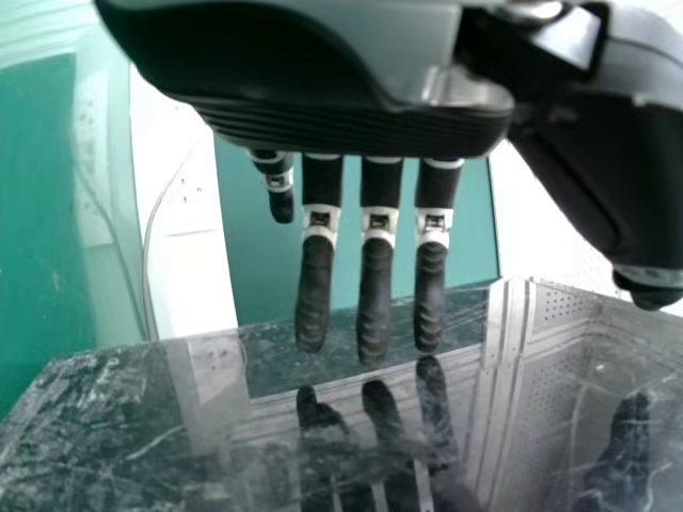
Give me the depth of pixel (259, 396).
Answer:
~6.6 inches
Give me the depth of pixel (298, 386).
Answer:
~6.9 inches
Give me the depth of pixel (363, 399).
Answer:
~6.2 inches
